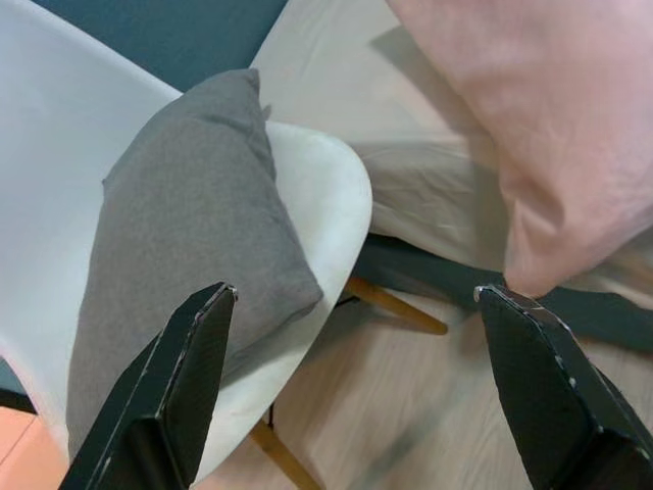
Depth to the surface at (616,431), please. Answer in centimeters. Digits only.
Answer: 6.4
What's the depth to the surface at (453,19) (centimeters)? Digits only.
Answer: 35.5
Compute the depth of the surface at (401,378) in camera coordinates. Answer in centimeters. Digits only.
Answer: 79.2
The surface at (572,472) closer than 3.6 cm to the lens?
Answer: no
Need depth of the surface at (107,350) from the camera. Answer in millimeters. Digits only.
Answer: 354
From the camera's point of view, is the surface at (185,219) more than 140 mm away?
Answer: yes
